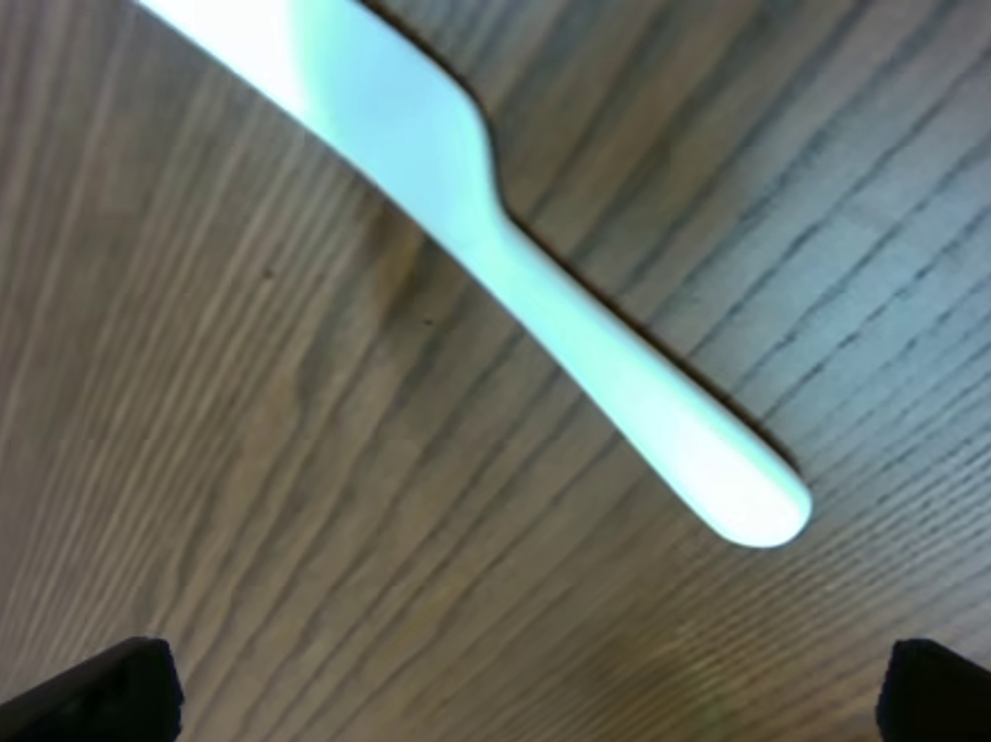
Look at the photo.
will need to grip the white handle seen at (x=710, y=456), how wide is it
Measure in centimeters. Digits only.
1.7
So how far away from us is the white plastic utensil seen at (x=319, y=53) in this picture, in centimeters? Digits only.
11.6
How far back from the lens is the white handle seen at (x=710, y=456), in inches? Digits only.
6.1
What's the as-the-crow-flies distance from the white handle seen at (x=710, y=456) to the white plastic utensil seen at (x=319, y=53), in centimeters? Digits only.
10.4
